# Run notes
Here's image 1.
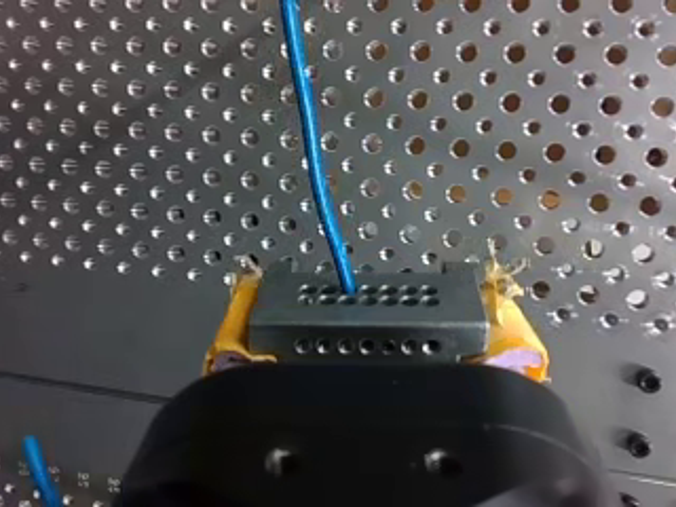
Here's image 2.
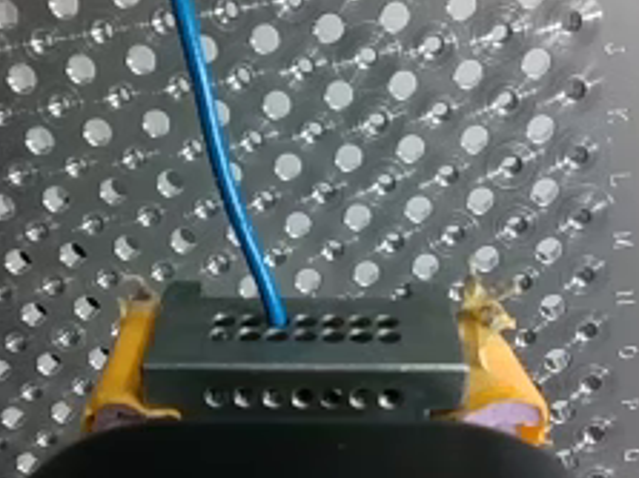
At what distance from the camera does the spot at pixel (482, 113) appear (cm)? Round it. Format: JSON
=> {"answer_cm": 27}
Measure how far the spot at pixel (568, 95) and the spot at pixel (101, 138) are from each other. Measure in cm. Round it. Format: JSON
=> {"answer_cm": 15}
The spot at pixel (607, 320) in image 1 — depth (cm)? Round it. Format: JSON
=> {"answer_cm": 27}
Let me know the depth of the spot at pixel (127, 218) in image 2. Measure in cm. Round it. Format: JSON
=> {"answer_cm": 29}
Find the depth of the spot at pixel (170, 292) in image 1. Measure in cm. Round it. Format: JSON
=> {"answer_cm": 33}
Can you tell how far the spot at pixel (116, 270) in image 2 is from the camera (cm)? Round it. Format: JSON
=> {"answer_cm": 30}
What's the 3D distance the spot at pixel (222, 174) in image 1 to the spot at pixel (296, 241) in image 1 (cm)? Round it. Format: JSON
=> {"answer_cm": 5}
